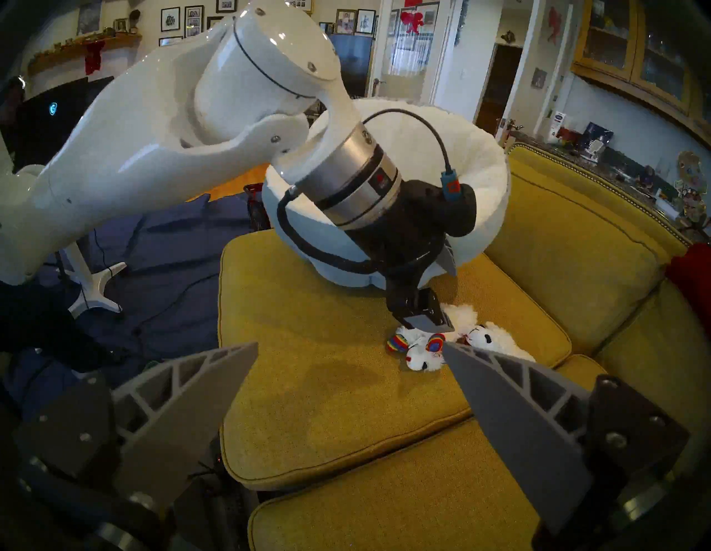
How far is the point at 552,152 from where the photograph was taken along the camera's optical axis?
4.185ft

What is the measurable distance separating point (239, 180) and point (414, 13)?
2.772 meters

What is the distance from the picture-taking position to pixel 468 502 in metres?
0.284

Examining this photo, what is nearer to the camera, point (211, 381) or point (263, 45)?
point (211, 381)

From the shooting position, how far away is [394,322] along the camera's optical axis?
49.3cm

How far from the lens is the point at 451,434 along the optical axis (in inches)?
14.80

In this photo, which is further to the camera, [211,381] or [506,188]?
[506,188]

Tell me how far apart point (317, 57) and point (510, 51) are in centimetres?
589.1

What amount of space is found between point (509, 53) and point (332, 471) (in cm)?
601.7

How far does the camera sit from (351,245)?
39.7 centimetres

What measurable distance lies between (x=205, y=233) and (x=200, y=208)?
32.0cm

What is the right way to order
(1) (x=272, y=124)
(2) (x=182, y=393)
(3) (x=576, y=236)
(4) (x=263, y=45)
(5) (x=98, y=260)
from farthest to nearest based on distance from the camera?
(5) (x=98, y=260) > (3) (x=576, y=236) > (1) (x=272, y=124) > (4) (x=263, y=45) > (2) (x=182, y=393)

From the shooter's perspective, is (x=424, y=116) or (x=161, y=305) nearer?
(x=424, y=116)

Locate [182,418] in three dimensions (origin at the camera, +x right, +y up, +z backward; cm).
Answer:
(-4.5, -3.9, -6.5)

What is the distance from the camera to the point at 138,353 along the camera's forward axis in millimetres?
1045

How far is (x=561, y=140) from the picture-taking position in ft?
4.668

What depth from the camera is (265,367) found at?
0.413 metres

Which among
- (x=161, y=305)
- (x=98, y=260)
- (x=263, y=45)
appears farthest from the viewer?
(x=98, y=260)

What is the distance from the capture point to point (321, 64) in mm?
158

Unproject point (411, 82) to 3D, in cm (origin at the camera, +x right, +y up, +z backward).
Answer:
(72.7, 227.4, -298.1)

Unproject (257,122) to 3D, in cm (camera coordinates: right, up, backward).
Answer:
(-6.1, 9.9, -16.8)

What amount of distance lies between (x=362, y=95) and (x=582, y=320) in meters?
4.196

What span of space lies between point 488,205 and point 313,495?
50.7cm
